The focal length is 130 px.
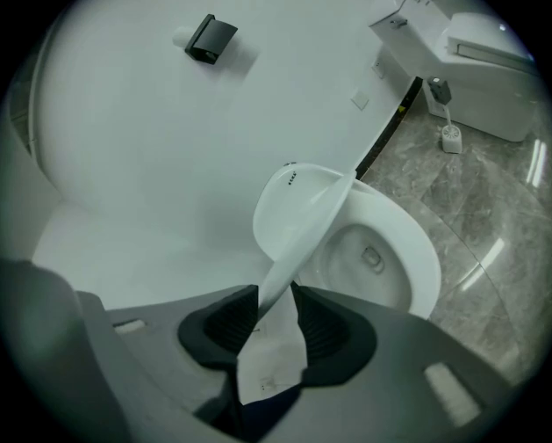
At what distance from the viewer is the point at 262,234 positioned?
1.728 ft

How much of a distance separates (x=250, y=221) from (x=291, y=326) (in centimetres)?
78.3

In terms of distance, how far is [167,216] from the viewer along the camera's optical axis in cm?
72.9

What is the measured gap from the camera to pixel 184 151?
52.2cm

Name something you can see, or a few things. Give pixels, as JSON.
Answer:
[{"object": "open bowl", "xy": [374, 250]}]

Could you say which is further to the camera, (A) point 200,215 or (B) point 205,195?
(A) point 200,215

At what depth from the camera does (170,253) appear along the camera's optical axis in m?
0.752

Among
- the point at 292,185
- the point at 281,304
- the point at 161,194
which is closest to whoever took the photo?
the point at 292,185

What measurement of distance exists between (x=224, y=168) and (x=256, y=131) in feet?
0.792

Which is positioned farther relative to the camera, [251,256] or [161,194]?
[251,256]

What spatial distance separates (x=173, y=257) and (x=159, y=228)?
24.3 cm

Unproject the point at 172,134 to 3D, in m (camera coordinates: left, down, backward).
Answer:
(0.480, -0.403, -0.453)

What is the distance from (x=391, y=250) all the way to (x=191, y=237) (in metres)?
1.093

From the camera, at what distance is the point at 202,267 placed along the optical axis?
0.808 m

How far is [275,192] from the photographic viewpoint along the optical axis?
18.39 inches

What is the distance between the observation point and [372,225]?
11.13 inches

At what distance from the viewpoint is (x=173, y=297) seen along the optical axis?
58.2cm

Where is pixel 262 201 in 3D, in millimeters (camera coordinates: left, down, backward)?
(49, -73, -487)
